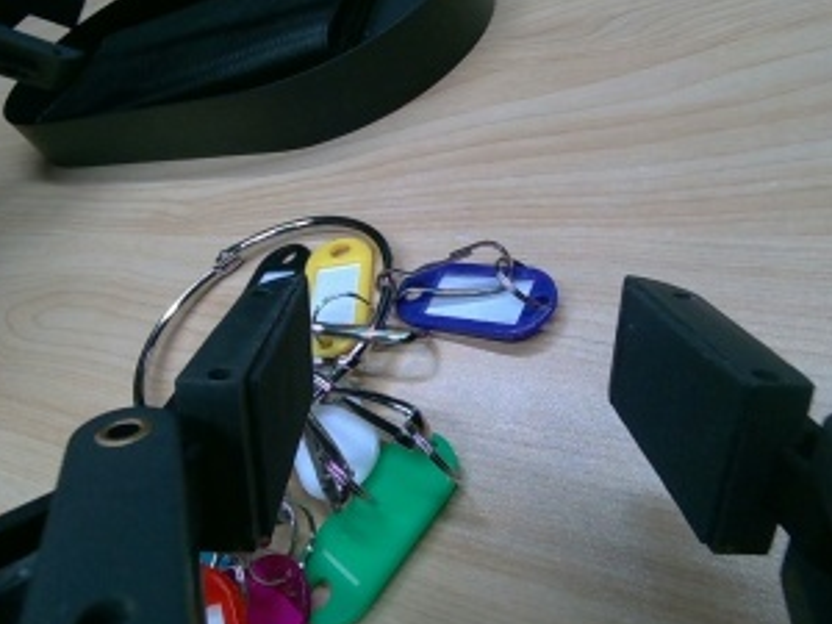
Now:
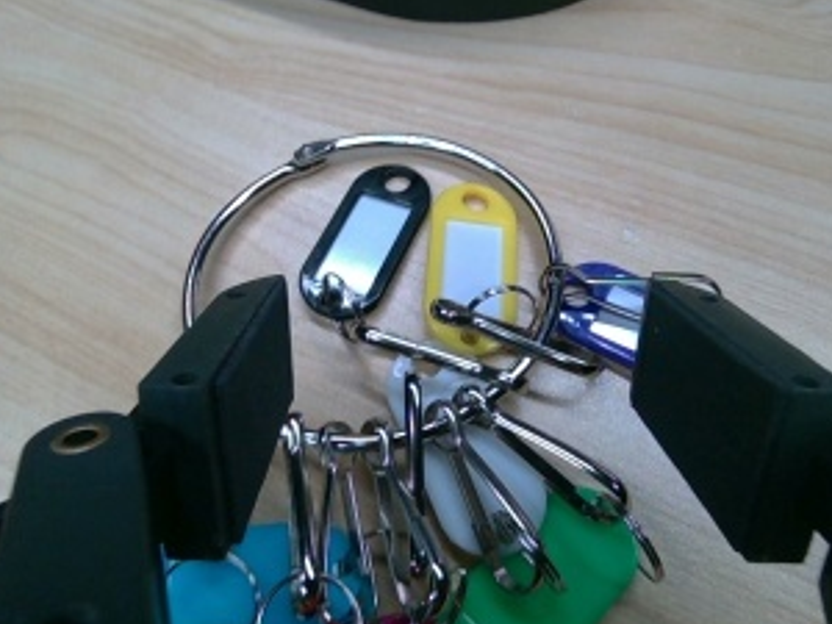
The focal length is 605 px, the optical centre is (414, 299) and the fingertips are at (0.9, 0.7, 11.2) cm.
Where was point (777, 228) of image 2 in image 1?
[581, 194]
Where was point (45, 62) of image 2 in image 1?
[73, 257]
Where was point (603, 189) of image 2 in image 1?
[441, 212]
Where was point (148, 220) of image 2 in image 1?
[126, 336]
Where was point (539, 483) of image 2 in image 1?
[375, 435]
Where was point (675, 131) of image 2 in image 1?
[498, 152]
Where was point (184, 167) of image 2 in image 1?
[153, 295]
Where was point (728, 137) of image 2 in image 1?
[540, 142]
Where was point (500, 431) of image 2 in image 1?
[345, 403]
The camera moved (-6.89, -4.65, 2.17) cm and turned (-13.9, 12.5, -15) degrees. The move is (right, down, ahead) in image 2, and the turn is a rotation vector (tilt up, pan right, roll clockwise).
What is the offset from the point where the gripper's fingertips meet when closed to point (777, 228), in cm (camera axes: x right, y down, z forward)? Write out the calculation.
Match in image 1: (581, 194)
Lens distortion: small
With the camera's turn undone = (581, 194) rotated by (13.9, -12.5, 15) degrees = (493, 74)
Parallax in x = 493 - 777 = -284 px
Pixels from centre = 493 - 414 = 79 px
Depth = (focal length * move right - pixels from centre * move ahead) / parallax = (605 * (-6.89) - 79 * 2.17) / (-284) = (-4168.45 - 171.43) / (-284) = -4339.88 / (-284) = 15.3 cm
Right of the camera = (x - centre x) * depth / focal length = (777 - 414) * 15.3 / 605 = 9.2 cm
Down from the camera = (y - centre y) * depth / focal length = (228 - 299) * 15.3 / 605 = -1.8 cm
Offset = (right, down, depth) - fingertips = (9.2, -1.8, 15.3) - (0.9, 0.7, 11.2) = (8.3, -2.5, 4.1) cm
If I closed now, would that point be between the fingertips? no
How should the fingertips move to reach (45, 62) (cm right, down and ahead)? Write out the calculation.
Match in image 1: (73, 257)
Lens distortion: small
With the camera's turn undone = (73, 257) rotated by (13.9, -12.5, 15) degrees = (-112, -49)
Parallax in x = -112 - 45 = -157 px
Pixels from centre = -112 - 414 = -526 px
Depth = (focal length * move right - pixels from centre * move ahead) / parallax = (605 * (-6.89) - (-526) * 2.17) / (-157) = (-4168.45 - (-1141.42)) / (-157) = -3027.03 / (-157) = 19.3 cm
Right of the camera = (x - centre x) * depth / focal length = (45 - 414) * 19.3 / 605 = -11.8 cm
Down from the camera = (y - centre y) * depth / focal length = (62 - 299) * 19.3 / 605 = -7.6 cm
Offset = (right, down, depth) - fingertips = (-11.8, -7.6, 19.3) - (0.9, 0.7, 11.2) = (-12.7, -8.3, 8.1) cm
If I closed now, would that point be between the fingertips? no
